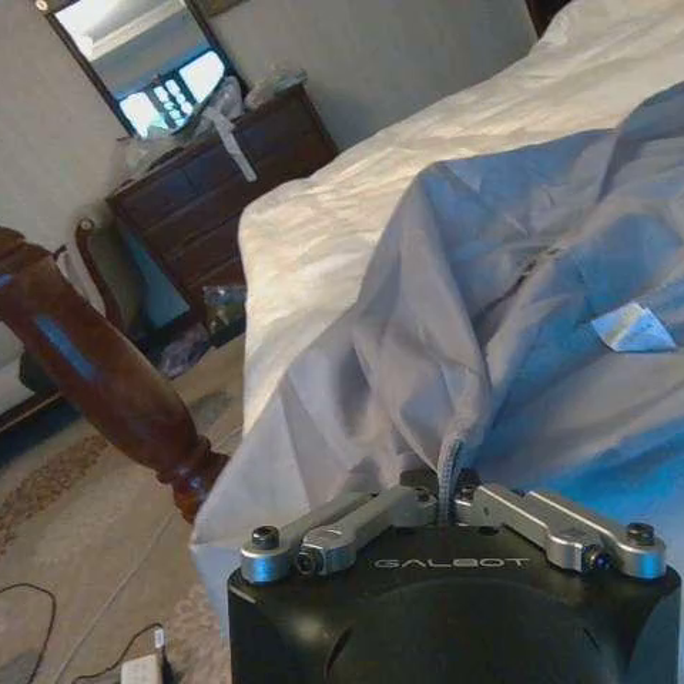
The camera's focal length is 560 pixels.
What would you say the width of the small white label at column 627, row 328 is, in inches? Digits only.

1.3

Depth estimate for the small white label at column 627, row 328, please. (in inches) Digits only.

11.1

